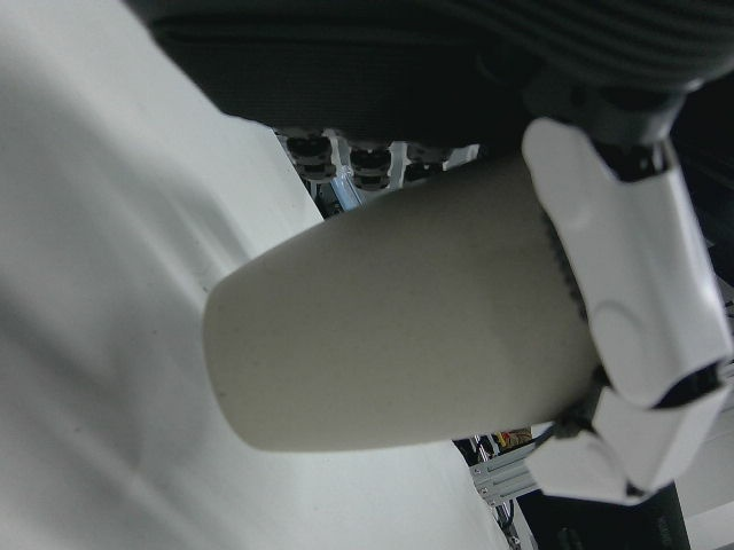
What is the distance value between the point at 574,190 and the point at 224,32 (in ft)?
0.18

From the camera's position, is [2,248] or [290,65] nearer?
[290,65]

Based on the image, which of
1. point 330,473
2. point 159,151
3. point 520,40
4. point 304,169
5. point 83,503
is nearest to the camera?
point 520,40

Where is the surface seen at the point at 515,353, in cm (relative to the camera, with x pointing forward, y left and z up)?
(10.6, -2.9, -1.6)

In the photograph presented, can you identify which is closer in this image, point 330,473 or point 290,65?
point 290,65

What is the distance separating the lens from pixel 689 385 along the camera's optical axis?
79mm

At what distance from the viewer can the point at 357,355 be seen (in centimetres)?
11.5

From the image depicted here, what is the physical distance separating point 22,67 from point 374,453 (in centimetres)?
29.0

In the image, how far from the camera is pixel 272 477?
209mm

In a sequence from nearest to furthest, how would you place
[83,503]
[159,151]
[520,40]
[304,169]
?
[520,40] → [83,503] → [304,169] → [159,151]

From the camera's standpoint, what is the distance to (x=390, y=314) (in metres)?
0.11

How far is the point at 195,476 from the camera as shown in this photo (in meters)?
0.16

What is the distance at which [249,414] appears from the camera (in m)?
0.13

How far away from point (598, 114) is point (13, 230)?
0.14 metres

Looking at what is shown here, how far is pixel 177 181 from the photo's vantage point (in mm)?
246

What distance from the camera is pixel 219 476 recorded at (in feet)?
0.58

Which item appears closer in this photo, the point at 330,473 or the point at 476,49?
the point at 476,49

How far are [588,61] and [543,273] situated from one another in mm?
47

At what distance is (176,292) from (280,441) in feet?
0.29

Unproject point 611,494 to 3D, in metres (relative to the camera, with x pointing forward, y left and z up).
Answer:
(0.099, -0.046, -0.042)

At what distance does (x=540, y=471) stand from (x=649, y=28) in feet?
0.30

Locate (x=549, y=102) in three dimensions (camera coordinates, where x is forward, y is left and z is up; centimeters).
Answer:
(7.6, -2.6, 2.4)

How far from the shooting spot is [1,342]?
0.12 meters
